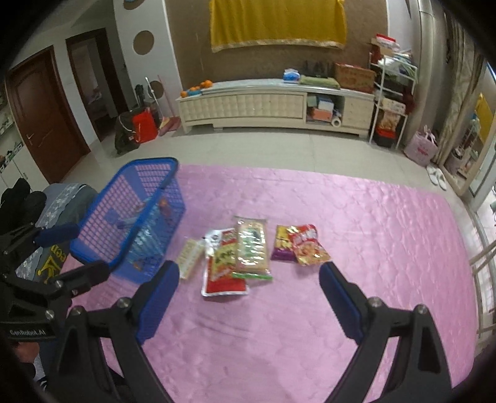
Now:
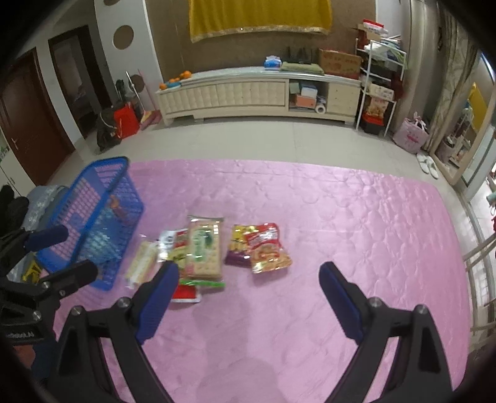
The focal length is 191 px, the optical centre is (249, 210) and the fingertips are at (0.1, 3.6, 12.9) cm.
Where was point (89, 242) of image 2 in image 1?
[136, 237]
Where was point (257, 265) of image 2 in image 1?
[302, 260]
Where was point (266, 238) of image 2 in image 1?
[307, 237]
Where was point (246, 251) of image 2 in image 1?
[291, 248]
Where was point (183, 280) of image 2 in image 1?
[234, 274]
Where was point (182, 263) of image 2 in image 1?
[232, 259]
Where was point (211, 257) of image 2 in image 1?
[259, 253]
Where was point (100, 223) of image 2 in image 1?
[150, 219]
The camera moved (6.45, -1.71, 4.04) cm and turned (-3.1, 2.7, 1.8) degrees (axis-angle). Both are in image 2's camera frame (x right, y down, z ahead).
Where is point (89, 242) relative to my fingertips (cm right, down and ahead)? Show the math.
In image 1: (136, 237)
Lens distortion: too large to triangulate
Estimated depth ~ 21.4 cm
Right of the camera ~ -24.7 cm
Down from the camera ~ 4.9 cm
Offset = (right, down, depth) - fingertips = (-24.7, 4.9, 21.4) - (0.1, 3.6, 12.9) = (-24.8, 1.3, 8.5) cm
Would the fingertips close on that exact spot? no
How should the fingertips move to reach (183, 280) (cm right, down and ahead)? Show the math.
In image 1: (234, 274)
Lens distortion: too large to triangulate
Estimated depth ~ 26.6 cm
Right of the camera ~ -10.1 cm
Down from the camera ~ 10.7 cm
Offset = (right, down, depth) - fingertips = (-10.1, 10.7, 26.6) - (0.1, 3.6, 12.9) = (-10.2, 7.1, 13.7) cm
Would the fingertips close on that exact spot? no
